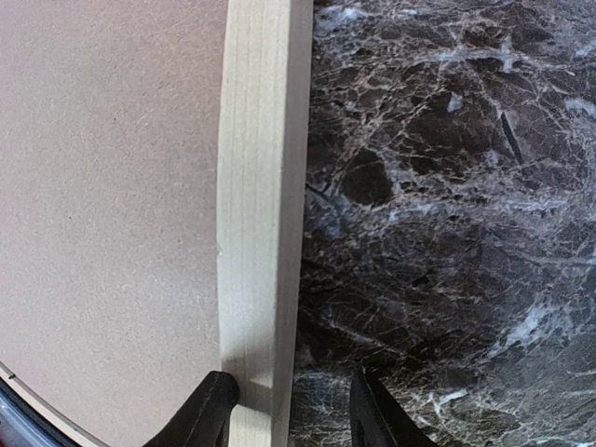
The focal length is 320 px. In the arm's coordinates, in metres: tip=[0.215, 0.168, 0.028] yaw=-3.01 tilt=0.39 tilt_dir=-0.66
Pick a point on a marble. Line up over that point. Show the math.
Marble: at (450, 253)
Spot straight below the gripper: (294, 377)
Error right in the image ≈ 0.047 m
Error up in the image ≈ 0.042 m
Image right, in the arm's axes = (cos(yaw), sin(yaw)) = (cos(-3.01), sin(-3.01)) = (-0.991, -0.131)
Image up, in the arm's axes = (-sin(yaw), cos(yaw)) = (0.131, -0.991)
Move = error right * image right + error up * image up = 0.047 * (-0.991, -0.131) + 0.042 * (0.131, -0.991) = (-0.041, -0.048) m
Goal = tip + move = (0.215, 0.168) + (-0.041, -0.048) = (0.174, 0.120) m
Distance to move = sqrt((-0.041)^2 + (-0.048)^2) = 0.063 m
Lined up to begin with (within 0.02 m)? 0.063 >= 0.02, so no
